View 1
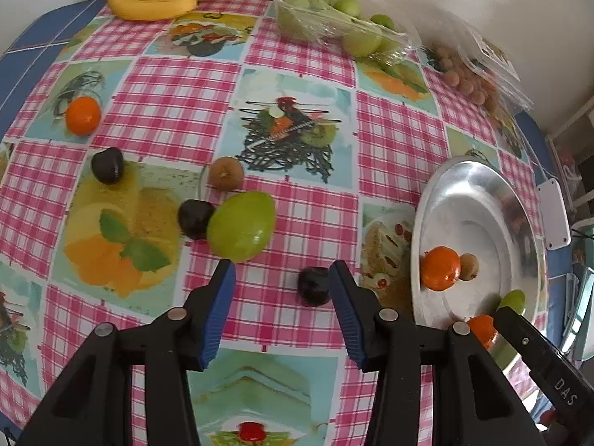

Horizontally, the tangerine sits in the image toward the right.
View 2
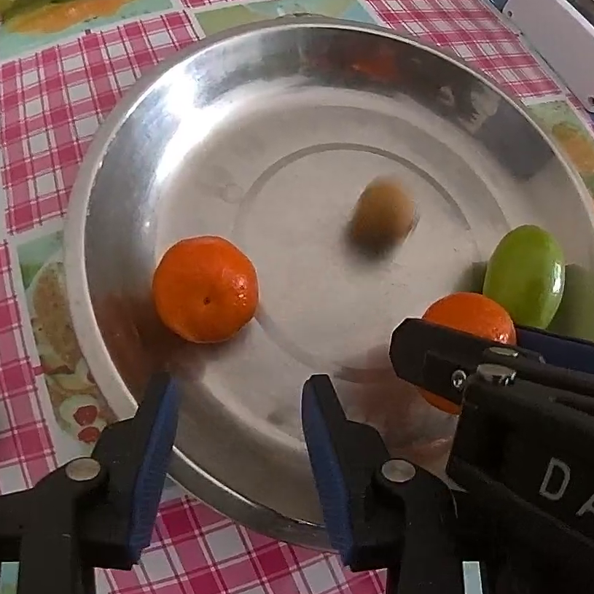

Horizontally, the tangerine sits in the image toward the left.
